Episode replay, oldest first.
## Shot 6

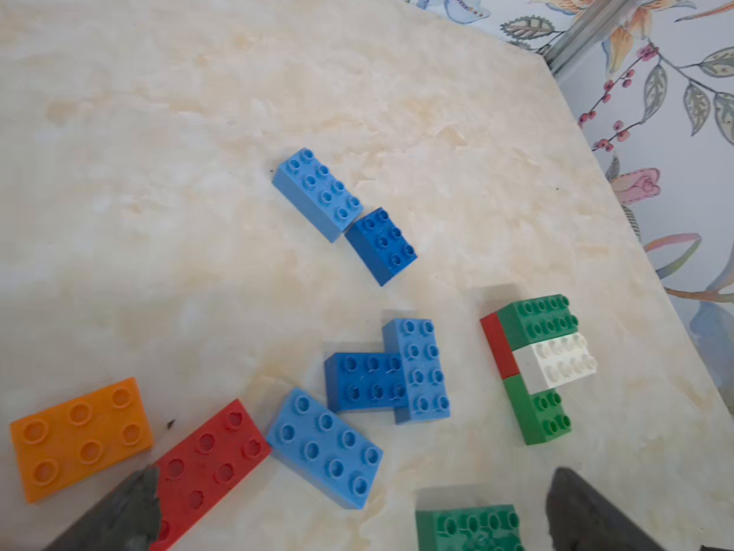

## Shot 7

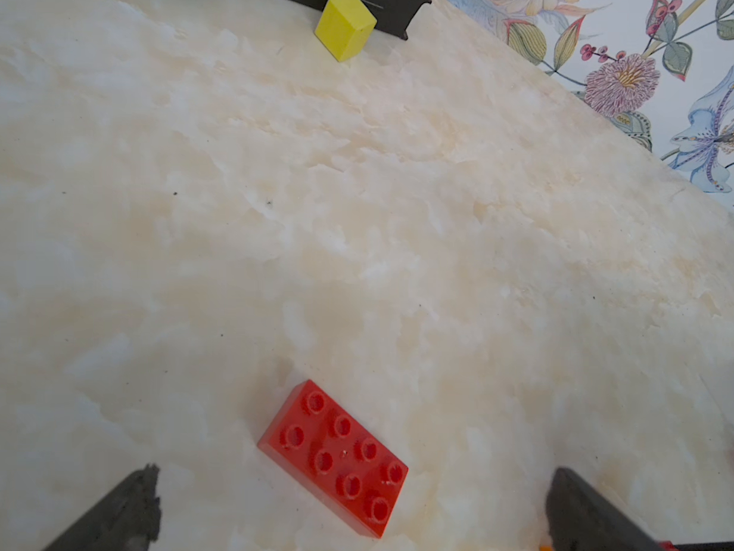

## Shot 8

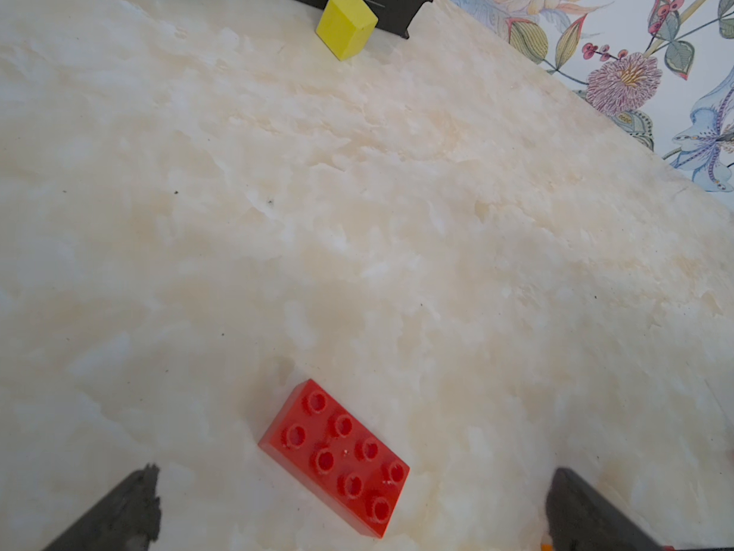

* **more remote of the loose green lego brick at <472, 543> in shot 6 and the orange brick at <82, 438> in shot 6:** the loose green lego brick
